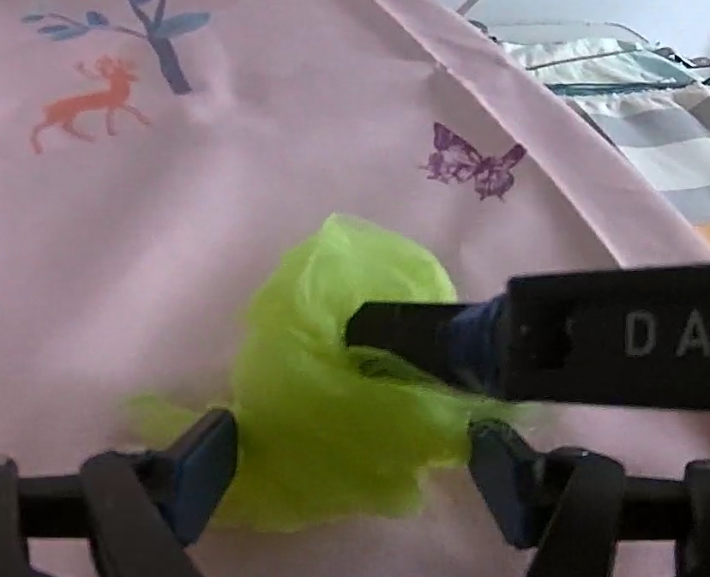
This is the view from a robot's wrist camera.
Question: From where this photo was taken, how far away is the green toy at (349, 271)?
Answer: 5.9in.

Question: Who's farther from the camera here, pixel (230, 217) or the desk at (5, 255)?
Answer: Pixel (230, 217).

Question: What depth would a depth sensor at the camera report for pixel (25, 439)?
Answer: 6.4in.

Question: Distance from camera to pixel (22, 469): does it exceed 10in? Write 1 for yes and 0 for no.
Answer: 0

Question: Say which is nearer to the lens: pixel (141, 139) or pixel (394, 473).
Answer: Pixel (394, 473).

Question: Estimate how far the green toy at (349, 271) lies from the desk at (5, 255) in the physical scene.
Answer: 5.3in.

